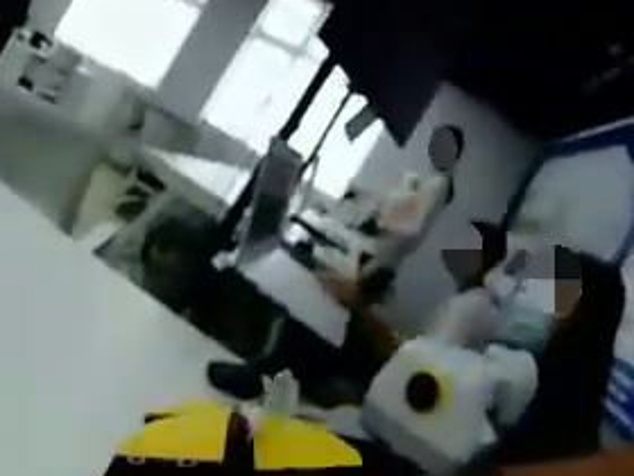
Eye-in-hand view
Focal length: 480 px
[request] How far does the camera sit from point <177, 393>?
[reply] 0.58 m.
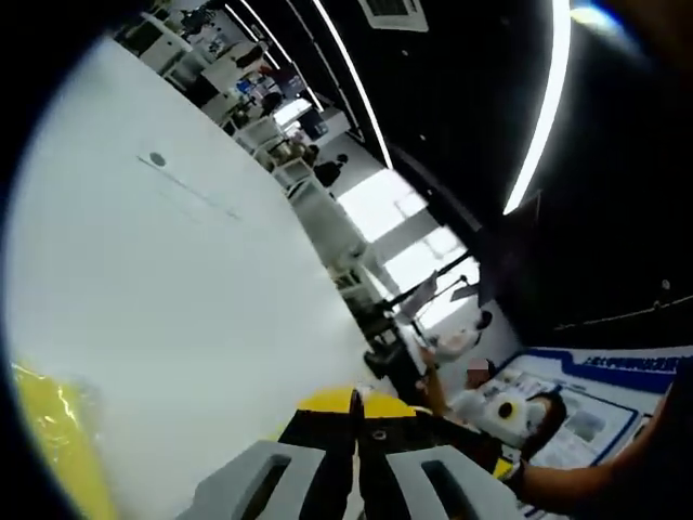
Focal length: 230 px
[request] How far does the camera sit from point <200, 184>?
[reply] 0.34 m.
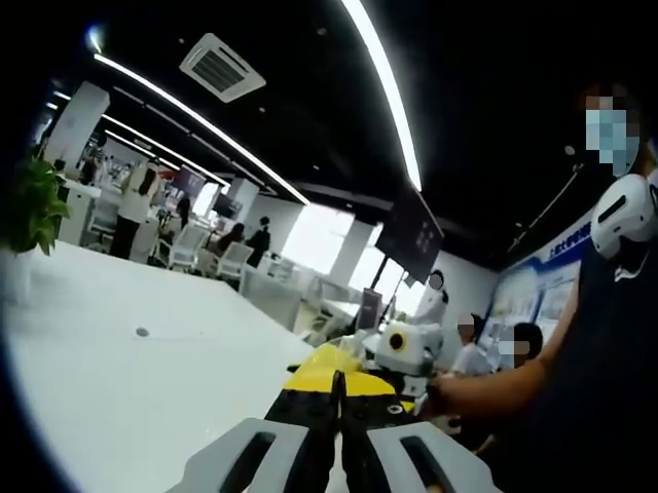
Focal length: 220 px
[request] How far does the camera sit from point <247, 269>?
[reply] 1.23 m.
